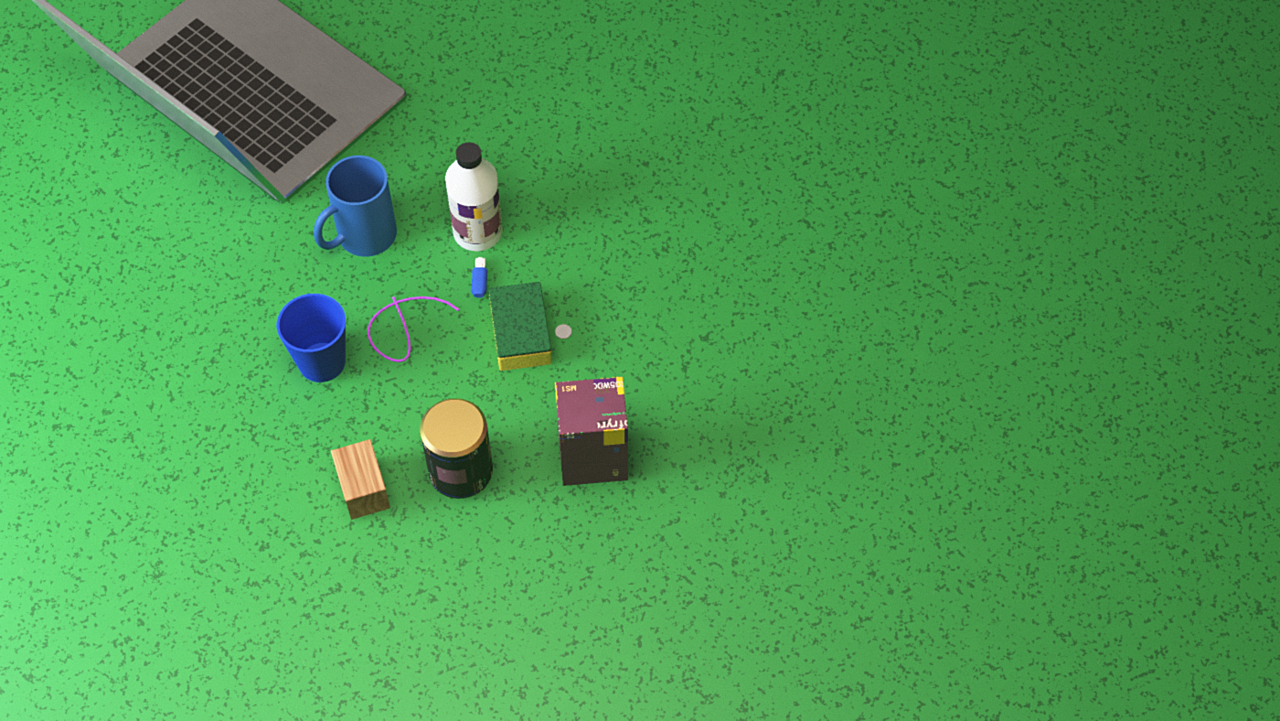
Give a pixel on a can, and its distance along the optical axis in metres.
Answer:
[456, 447], 2.025 metres

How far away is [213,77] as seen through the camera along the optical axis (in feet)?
7.915

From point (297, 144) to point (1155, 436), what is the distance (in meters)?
1.118

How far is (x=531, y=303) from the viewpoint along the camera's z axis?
2209 millimetres

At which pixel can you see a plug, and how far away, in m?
[479,278], 2.253 m

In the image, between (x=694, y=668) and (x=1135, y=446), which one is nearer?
(x=694, y=668)

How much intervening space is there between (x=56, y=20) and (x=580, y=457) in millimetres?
857

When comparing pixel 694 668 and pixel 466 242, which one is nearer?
pixel 694 668

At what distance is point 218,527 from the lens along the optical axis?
82.48 inches

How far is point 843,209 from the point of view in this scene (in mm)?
2327

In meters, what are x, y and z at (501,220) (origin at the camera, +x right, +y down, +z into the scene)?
(-0.171, -0.172, 2.288)

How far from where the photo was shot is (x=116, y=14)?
2.482 meters

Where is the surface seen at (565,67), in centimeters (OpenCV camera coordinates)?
(-9.8, -38.7, 244.1)

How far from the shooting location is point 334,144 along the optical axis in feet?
7.737

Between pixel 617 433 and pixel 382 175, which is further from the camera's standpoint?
pixel 382 175

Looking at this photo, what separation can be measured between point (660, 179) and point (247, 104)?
1.785 feet

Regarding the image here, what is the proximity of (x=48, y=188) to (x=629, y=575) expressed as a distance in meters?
0.906

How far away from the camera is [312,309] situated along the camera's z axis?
216.7 centimetres

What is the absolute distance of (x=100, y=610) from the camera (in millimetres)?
2042
